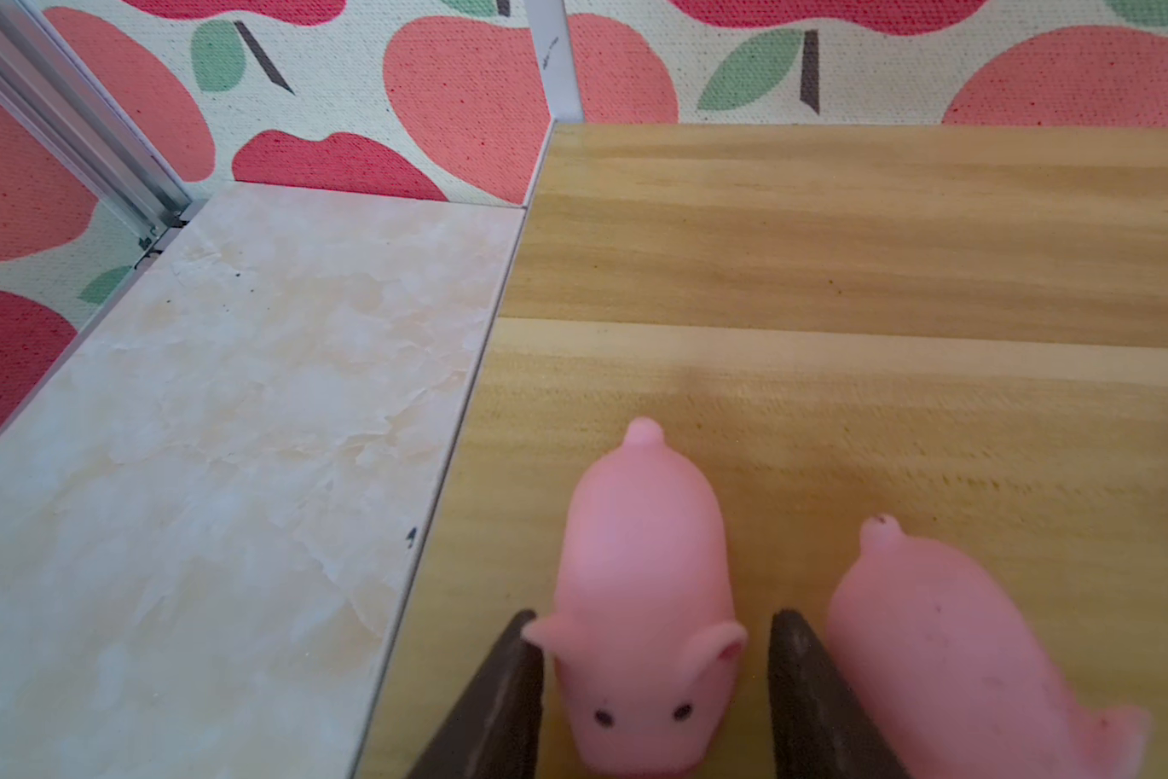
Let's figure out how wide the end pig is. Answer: The end pig is roughly 31 millimeters across.
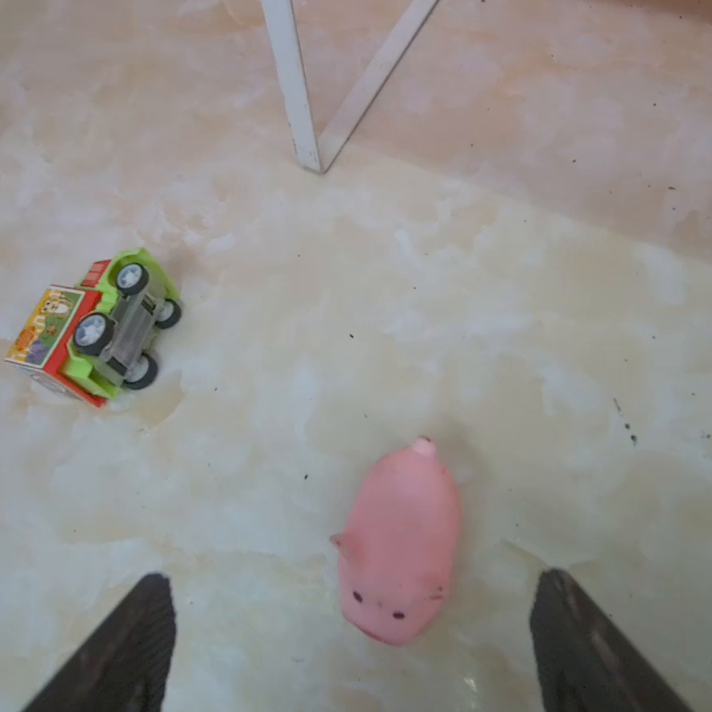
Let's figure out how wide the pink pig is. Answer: The pink pig is roughly 31 millimeters across.
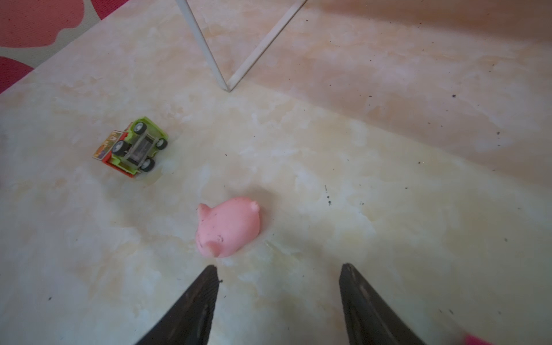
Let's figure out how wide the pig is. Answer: The pig is roughly 42 millimeters across.
